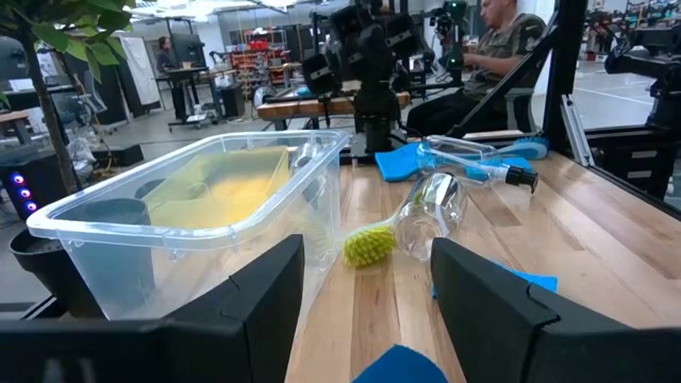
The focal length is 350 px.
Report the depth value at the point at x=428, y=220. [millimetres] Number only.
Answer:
388
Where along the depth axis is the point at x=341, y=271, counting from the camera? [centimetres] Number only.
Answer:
40.8
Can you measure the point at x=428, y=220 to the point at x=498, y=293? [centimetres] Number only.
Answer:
32.3
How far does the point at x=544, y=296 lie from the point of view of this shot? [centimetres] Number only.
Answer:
6.9
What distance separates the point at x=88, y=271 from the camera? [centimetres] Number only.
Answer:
24.7
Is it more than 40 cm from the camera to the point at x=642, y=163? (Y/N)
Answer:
Y
